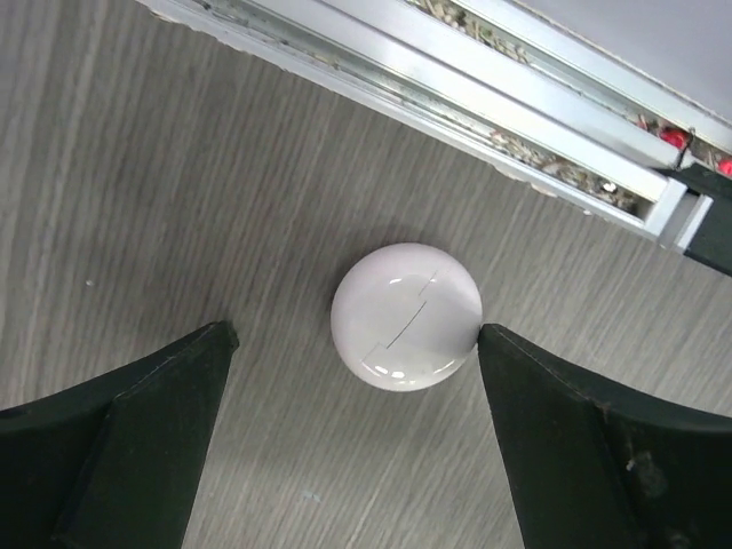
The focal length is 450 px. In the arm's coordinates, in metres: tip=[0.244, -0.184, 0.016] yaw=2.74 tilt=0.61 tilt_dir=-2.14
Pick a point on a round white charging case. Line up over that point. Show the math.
Round white charging case: pixel (407, 316)
Spot straight below the gripper: (353, 333)
Error right in the image: about 0.016 m
Error up in the image: about 0.008 m
Image right, in the arm's axes = (cos(yaw), sin(yaw)) = (cos(2.74), sin(2.74)) = (-0.920, 0.391)
Image up, in the arm's axes = (-sin(yaw), cos(yaw)) = (-0.391, -0.920)
Move = error right * image right + error up * image up = 0.016 * (-0.920, 0.391) + 0.008 * (-0.391, -0.920) = (-0.018, -0.001) m
Target = tip + move = (0.244, -0.184) + (-0.018, -0.001) = (0.226, -0.185) m
Distance to move = sqrt((-0.018)^2 + (-0.001)^2) = 0.018 m
Already lined up (within 0.02 m)? 0.018 < 0.02, so yes
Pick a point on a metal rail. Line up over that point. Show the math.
Metal rail: pixel (458, 80)
Spot straight below the gripper: (353, 333)
Error right in the image: about 0.038 m
Error up in the image: about 0.082 m
Image right, in the arm's axes = (cos(yaw), sin(yaw)) = (cos(2.74), sin(2.74)) = (-0.920, 0.391)
Image up, in the arm's axes = (-sin(yaw), cos(yaw)) = (-0.391, -0.920)
Move = error right * image right + error up * image up = 0.038 * (-0.920, 0.391) + 0.082 * (-0.391, -0.920) = (-0.067, -0.061) m
Target = tip + move = (0.244, -0.184) + (-0.067, -0.061) = (0.177, -0.245) m
Distance to move = sqrt((-0.067)^2 + (-0.061)^2) = 0.091 m
Already lined up (within 0.02 m)? 0.091 >= 0.02, so no
